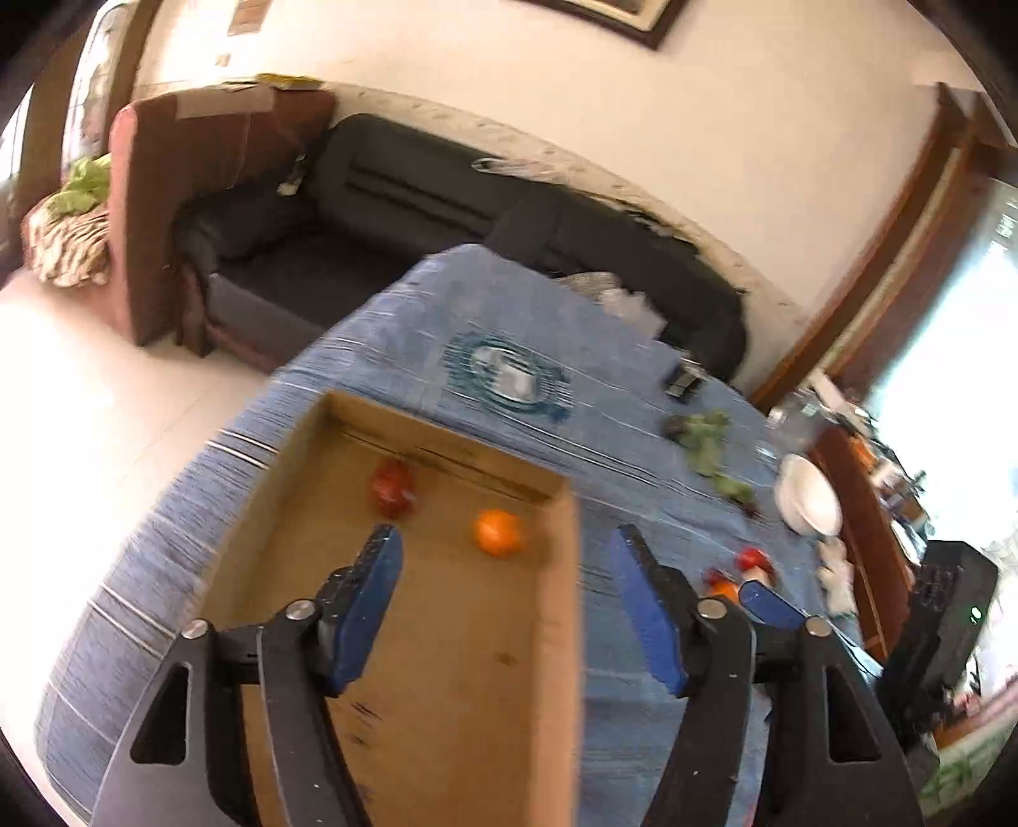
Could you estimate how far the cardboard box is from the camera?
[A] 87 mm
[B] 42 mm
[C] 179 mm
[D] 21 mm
C

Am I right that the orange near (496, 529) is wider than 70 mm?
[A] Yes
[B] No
B

